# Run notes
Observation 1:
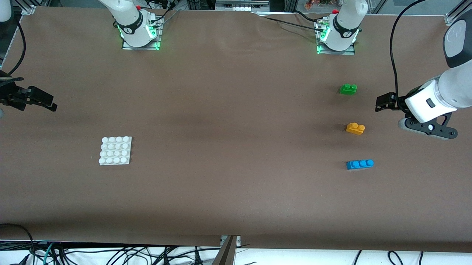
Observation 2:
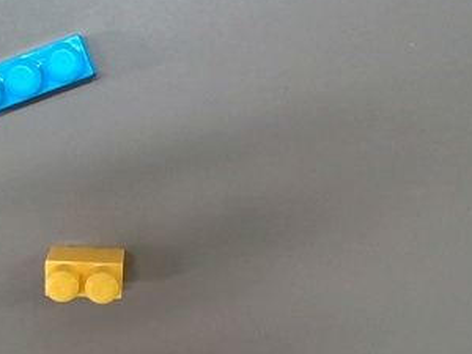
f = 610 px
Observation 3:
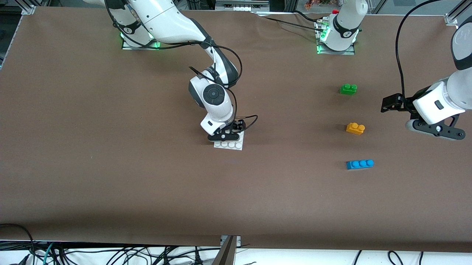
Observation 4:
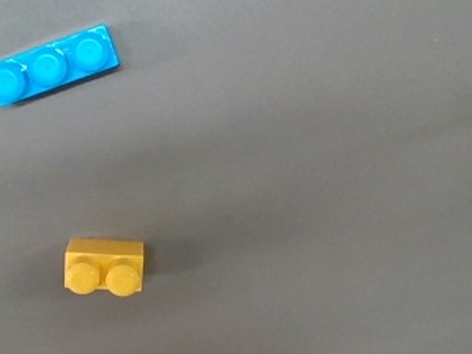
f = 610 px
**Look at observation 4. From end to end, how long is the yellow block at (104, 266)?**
6.4 cm.

